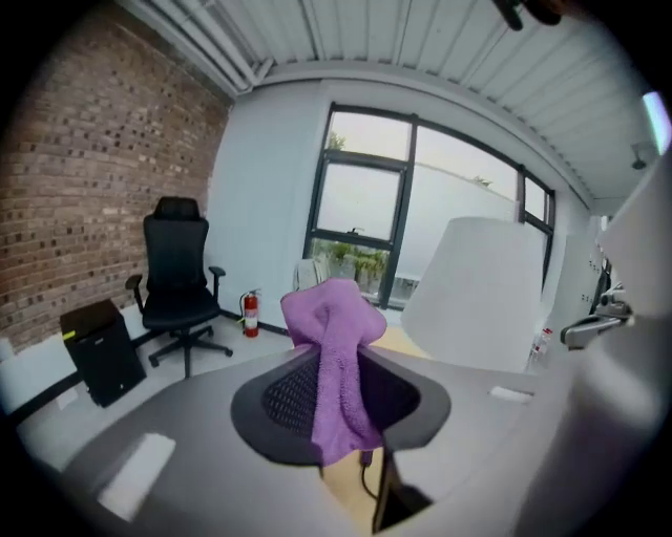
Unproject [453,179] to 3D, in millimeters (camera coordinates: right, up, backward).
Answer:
(1310, 980, -1394)

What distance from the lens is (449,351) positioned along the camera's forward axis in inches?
5.52

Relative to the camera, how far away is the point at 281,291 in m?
1.455

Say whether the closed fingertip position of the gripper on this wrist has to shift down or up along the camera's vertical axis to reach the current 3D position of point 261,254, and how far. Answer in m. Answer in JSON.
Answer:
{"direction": "up", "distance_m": 0.178}

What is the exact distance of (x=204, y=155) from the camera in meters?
1.145

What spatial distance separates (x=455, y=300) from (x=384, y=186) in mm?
1643

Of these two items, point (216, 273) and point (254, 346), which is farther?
point (254, 346)

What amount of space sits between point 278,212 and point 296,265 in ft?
1.713

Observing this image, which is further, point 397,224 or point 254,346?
point 397,224

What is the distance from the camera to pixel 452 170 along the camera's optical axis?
1376 millimetres

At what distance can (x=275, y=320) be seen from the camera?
1516 millimetres

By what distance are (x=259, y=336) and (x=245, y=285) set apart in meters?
0.536

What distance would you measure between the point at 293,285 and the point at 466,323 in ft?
4.714

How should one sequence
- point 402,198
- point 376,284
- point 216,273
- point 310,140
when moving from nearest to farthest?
point 216,273
point 310,140
point 402,198
point 376,284

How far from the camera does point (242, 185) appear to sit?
134.1 centimetres

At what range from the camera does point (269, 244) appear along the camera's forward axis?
140.3cm

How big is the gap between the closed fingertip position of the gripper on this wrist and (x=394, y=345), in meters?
0.459

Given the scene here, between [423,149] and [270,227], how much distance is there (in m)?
1.826

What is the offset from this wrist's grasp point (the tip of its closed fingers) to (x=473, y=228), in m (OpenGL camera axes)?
(0.157, 0.101, -0.042)

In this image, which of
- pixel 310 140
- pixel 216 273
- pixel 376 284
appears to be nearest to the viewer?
pixel 216 273

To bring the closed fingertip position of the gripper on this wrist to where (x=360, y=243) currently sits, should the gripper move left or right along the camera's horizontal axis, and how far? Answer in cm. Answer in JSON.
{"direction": "right", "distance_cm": 24.9}

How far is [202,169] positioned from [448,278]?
2.093 meters

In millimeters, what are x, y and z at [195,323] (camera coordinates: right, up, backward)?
(-871, -351, -766)

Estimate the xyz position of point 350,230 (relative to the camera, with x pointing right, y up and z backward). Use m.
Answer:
(0.150, 0.387, -1.610)

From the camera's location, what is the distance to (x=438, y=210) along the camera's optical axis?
1.478 meters

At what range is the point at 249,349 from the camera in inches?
48.13

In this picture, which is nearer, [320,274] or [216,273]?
[216,273]
